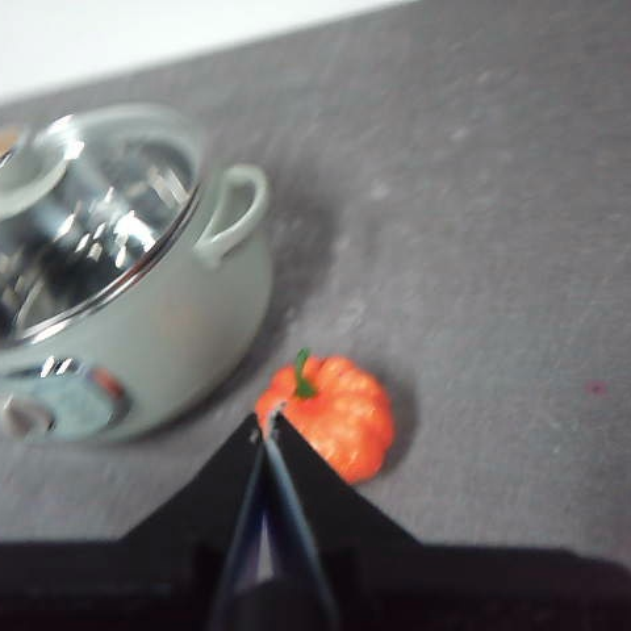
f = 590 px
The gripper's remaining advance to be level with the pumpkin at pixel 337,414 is 0.172 metres.
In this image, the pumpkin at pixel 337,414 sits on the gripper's right.
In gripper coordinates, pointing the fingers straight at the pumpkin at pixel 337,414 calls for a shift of 0.040 metres to the right and 0.100 metres down.
